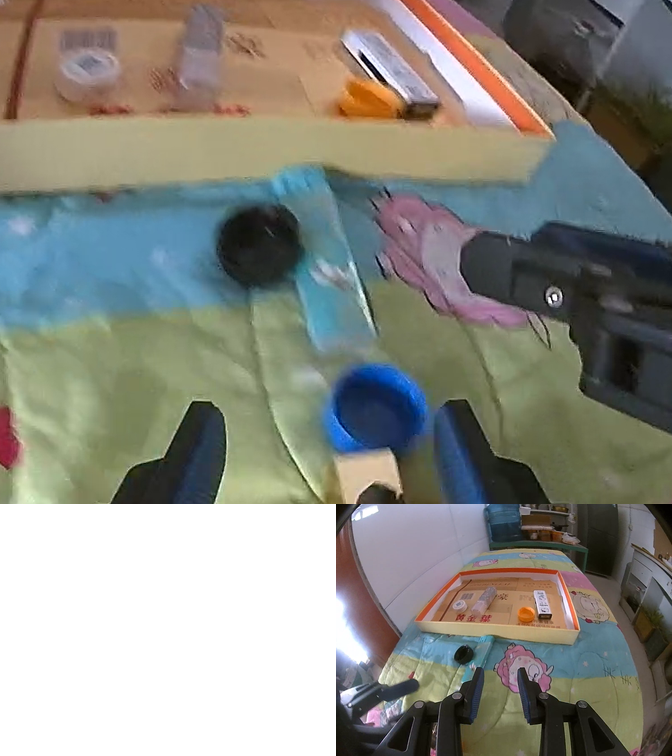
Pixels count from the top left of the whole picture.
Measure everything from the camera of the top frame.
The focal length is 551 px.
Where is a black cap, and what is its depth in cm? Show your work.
Position in the image: (260, 243)
Edge pixels: (216, 255), (302, 236)
Size in the image = √((302 − 216)² + (255 − 236)²) = 88 px
Physical size ≈ 3.0 cm
Distance = focal length × physical size / size in the image = 551 × 3.0 / 88 = 18.8 cm
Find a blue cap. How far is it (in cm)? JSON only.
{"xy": [374, 408], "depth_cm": 16.8}
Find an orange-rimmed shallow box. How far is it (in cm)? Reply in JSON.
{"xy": [215, 171], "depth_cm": 21.1}
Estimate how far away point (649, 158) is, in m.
1.194
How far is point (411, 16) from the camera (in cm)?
36.8
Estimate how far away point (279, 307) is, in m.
0.187
